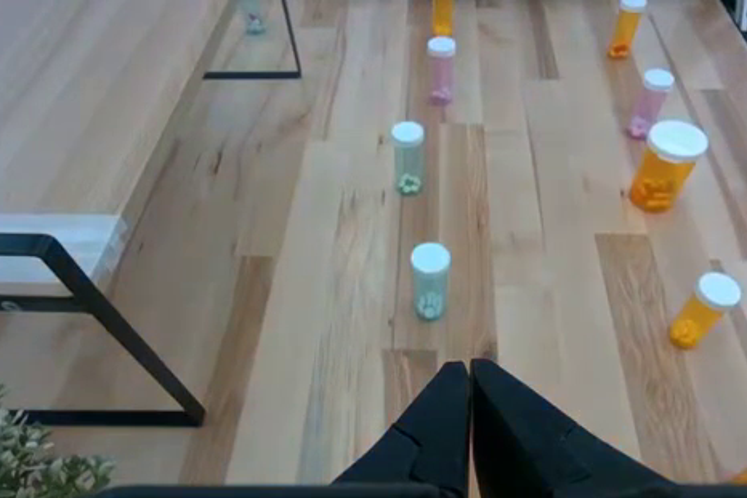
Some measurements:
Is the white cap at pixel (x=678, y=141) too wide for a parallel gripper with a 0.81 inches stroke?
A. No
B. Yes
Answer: B
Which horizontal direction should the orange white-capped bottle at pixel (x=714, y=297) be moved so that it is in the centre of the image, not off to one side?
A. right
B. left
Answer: B
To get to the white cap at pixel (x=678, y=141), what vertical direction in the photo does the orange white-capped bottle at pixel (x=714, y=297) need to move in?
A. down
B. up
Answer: B
